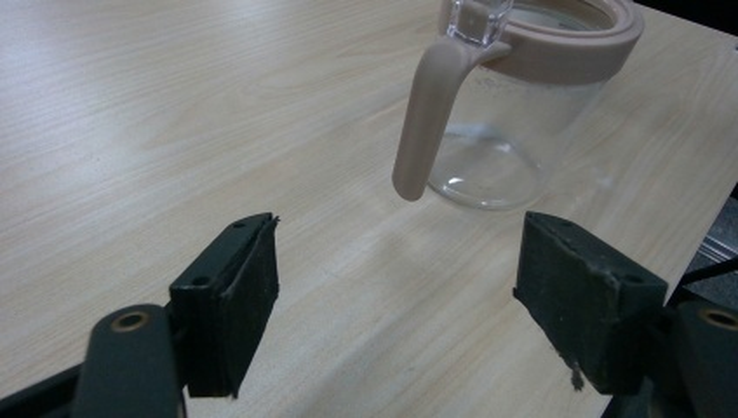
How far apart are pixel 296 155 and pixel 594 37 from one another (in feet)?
0.502

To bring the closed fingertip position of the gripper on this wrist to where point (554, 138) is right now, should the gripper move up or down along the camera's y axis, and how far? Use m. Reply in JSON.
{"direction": "up", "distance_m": 0.040}

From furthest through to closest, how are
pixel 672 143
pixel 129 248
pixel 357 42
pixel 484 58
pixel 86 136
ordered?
pixel 357 42
pixel 672 143
pixel 86 136
pixel 129 248
pixel 484 58

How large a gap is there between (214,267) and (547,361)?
139mm

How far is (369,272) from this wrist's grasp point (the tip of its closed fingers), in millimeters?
64

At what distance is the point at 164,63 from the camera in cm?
27.3

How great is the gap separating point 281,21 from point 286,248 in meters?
0.245

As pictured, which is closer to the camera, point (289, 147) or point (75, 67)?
point (289, 147)

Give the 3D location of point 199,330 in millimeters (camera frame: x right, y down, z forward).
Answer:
(-29, 21, 65)

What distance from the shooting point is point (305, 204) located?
0.197 meters

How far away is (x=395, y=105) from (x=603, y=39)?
0.472 feet

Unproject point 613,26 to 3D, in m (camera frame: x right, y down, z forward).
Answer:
(0.093, -0.069, 0.143)

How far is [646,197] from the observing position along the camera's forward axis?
21.9cm

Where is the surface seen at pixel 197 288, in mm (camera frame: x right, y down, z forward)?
(-29, 13, 64)

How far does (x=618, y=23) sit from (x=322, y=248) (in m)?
0.155

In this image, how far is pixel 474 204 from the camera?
200 mm

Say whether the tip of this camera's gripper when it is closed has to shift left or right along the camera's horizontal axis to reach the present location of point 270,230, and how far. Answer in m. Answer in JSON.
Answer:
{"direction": "left", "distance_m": 0.034}

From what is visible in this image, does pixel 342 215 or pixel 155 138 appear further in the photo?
pixel 155 138

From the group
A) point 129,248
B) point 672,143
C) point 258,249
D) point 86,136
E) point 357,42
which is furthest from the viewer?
point 357,42

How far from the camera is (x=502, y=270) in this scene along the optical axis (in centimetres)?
17.8

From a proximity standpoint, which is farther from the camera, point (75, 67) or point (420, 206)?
point (75, 67)

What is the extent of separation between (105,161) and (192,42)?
5.51 inches

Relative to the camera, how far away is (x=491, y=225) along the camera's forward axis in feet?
0.644

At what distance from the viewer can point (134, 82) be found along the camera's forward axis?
0.836 ft

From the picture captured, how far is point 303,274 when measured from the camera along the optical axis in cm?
17.0

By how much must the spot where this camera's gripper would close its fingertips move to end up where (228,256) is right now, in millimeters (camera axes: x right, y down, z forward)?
(-37, 2, -39)

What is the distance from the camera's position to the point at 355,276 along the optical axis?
17.1 centimetres
